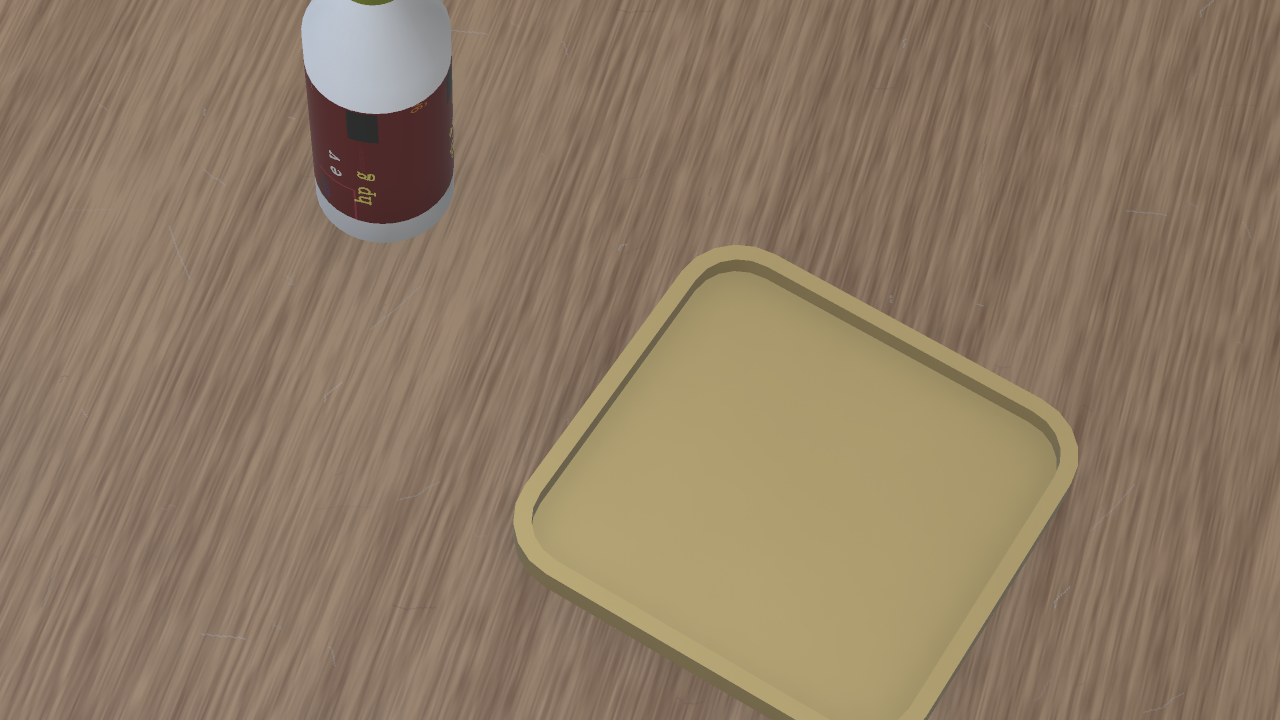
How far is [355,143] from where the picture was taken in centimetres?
118.6

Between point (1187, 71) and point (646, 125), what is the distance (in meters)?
0.245

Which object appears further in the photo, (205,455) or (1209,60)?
(1209,60)

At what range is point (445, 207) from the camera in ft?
4.118

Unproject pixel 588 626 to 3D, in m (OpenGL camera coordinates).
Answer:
(-0.020, -0.106, -1.164)

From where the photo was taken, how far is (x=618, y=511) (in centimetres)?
118.6

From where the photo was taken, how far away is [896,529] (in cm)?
118.8

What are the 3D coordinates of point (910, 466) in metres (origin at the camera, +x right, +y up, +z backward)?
(0.111, -0.044, -1.202)

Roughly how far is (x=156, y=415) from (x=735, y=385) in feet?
0.782

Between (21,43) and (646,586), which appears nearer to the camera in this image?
(646,586)

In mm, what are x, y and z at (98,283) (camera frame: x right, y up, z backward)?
(-227, 32, -1233)

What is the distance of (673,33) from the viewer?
131.1 centimetres

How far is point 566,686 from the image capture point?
1.150 meters

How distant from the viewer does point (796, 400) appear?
1.216m

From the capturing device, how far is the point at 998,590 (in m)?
1.165

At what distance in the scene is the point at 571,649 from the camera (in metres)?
1.158

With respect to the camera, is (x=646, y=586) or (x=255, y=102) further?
(x=255, y=102)

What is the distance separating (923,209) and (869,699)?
23.4 cm

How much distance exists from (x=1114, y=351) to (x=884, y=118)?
14.9 cm

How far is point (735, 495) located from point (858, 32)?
9.59 inches

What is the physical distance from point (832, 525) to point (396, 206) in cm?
22.5
